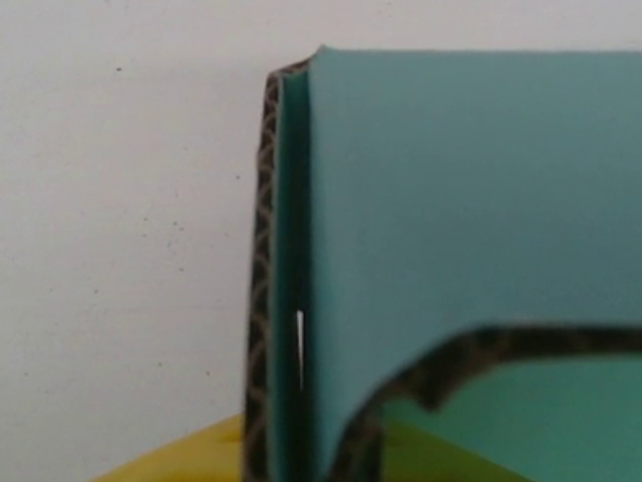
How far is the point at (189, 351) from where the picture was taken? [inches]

7.5 inches

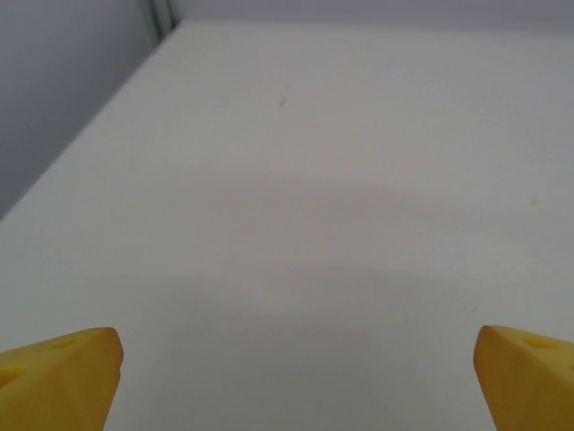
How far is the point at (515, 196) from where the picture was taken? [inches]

8.7 inches

